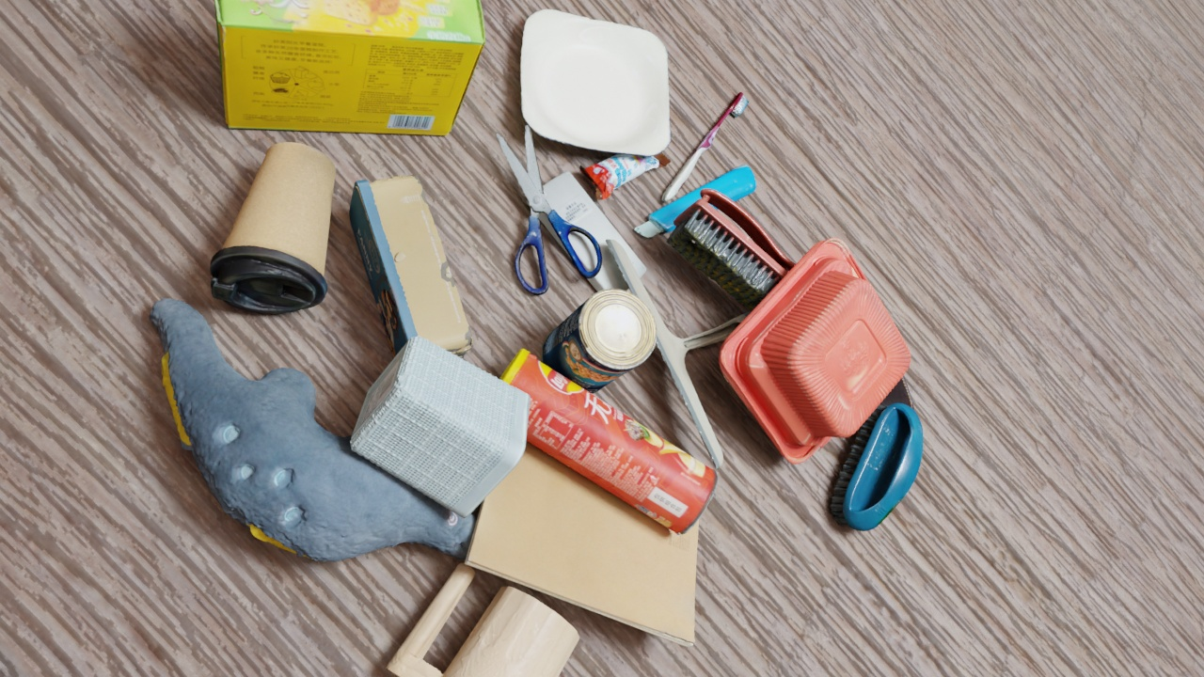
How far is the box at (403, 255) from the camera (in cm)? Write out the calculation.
Edges: (396, 177), (456, 354)
Physical span across the line of sight ≈ 16.5 cm
Span in pixels = sqrt((456 - 396)^2 + (354 - 177)^2) = 187 px
Focal length ≈ 860 px
Depth = focal length * physical span / span in pixels = 860 * 16.5 / 187 = 75.9 cm
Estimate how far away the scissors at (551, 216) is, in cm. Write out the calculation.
Edges: (497, 136), (548, 289)
Physical span across the line of sight ≈ 15.9 cm
Span in pixels = sqrt((548 - 497)^2 + (289 - 136)^2) = 161 px
Depth = focal length * physical span / span in pixels = 860 * 15.9 / 161 = 84.9 cm
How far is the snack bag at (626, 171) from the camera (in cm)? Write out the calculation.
Edges: (594, 194), (665, 157)
Physical span across the line of sight ≈ 8.5 cm
Span in pixels = sqrt((665 - 594)^2 + (194 - 157)^2) = 80 px
Depth = focal length * physical span / span in pixels = 860 * 8.5 / 80 = 91.4 cm
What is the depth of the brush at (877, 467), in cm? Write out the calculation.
Edges: (909, 406), (853, 529)
Physical span across the line of sight ≈ 13.9 cm
Span in pixels = sqrt((909 - 853)^2 + (529 - 406)^2) = 135 px
Depth = focal length * physical span / span in pixels = 860 * 13.9 / 135 = 88.5 cm
